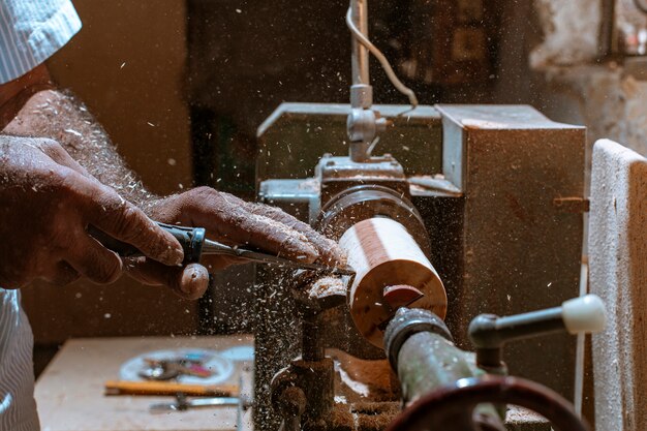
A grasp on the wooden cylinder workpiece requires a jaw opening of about 0.06 m.
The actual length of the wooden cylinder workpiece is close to 0.10 m.
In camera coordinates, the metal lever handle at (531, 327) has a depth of 0.60 m.
